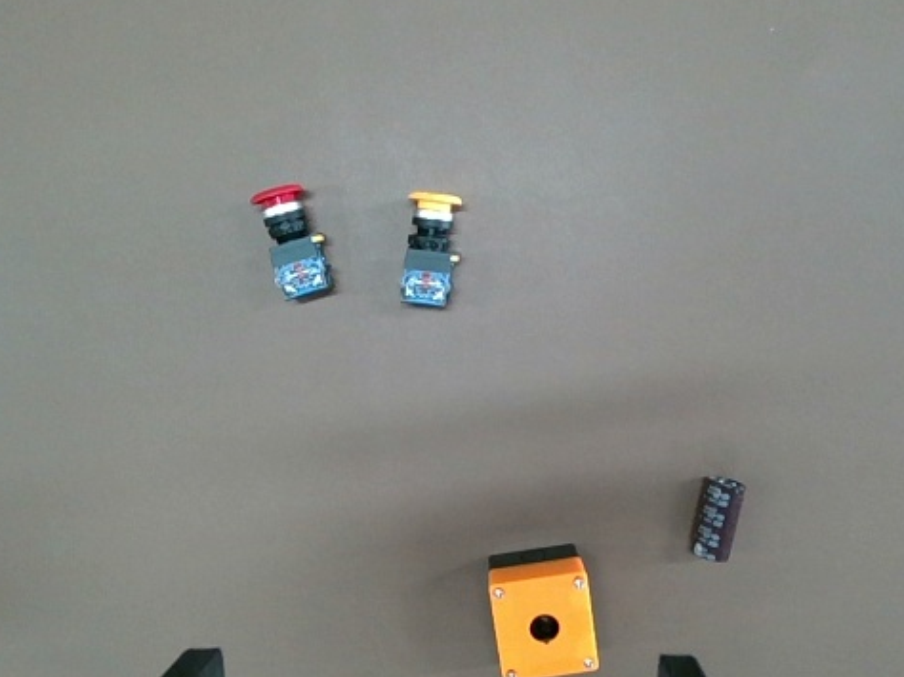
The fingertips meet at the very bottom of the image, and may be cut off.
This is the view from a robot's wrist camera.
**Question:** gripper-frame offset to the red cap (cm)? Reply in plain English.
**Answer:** Estimate: 13.7 centimeters left, 16.7 centimeters up and 38.1 centimeters forward.

